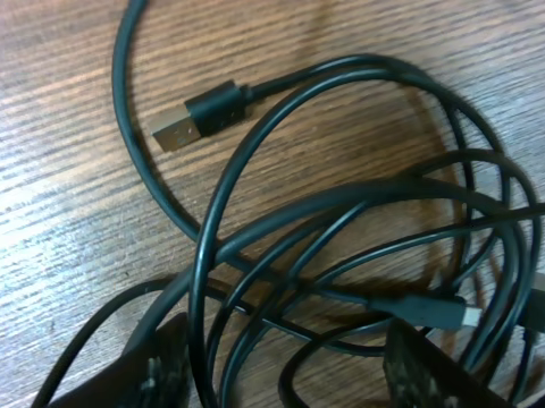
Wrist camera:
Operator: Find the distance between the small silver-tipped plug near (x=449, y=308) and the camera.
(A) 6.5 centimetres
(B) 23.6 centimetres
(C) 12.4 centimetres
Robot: C
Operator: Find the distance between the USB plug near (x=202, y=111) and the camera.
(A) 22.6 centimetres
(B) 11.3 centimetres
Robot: B
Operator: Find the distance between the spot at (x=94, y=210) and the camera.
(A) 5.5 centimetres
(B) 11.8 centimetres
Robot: B
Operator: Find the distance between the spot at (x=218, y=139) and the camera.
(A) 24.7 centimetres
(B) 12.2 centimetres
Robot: B
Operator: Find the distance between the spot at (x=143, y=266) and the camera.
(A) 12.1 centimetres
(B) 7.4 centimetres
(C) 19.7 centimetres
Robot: A
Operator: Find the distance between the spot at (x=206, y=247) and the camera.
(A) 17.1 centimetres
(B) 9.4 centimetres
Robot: B
